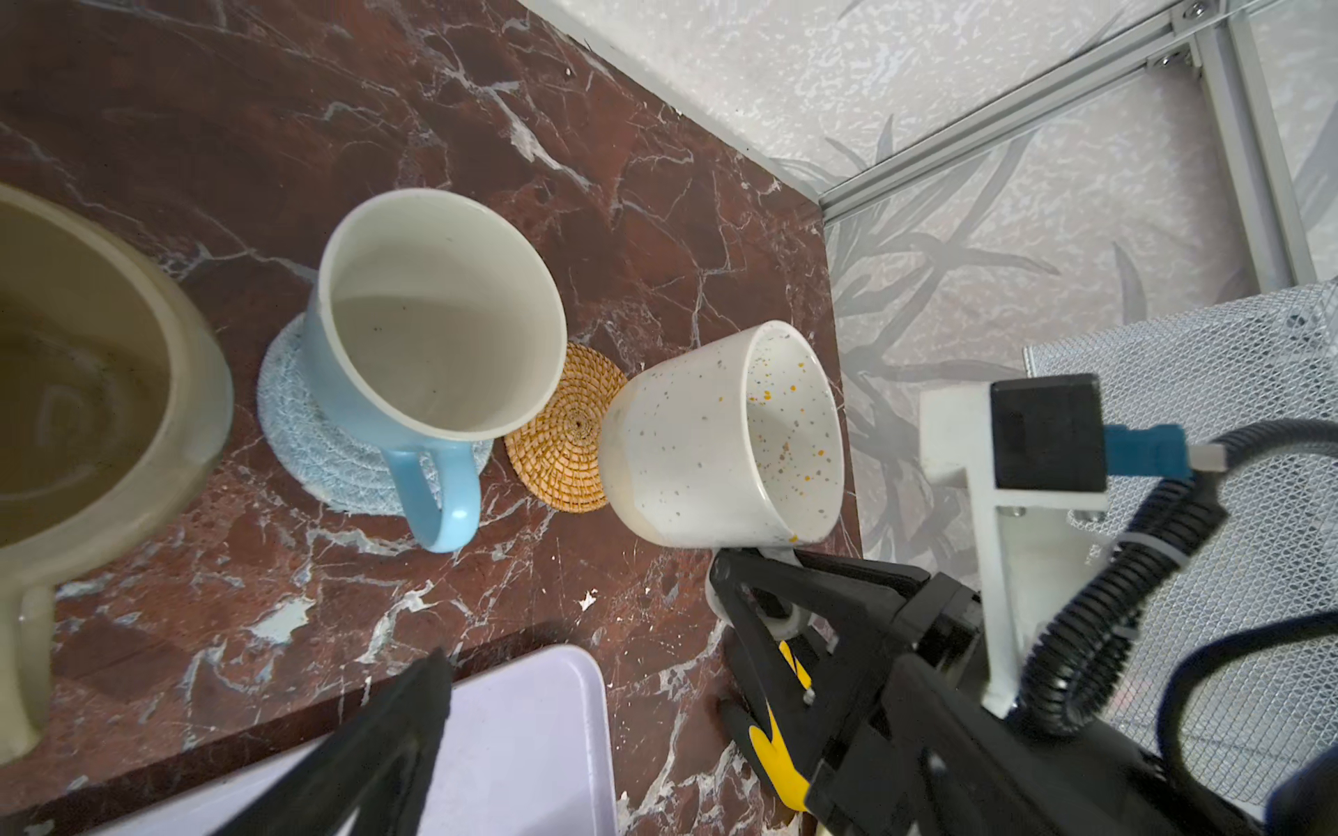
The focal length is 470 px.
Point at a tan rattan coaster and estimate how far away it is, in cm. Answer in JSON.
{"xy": [572, 441], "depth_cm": 31.1}
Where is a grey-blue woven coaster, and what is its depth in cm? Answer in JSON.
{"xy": [304, 427], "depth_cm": 21.3}
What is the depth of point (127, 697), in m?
0.171
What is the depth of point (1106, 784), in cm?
12.2
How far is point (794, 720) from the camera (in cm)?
17.2
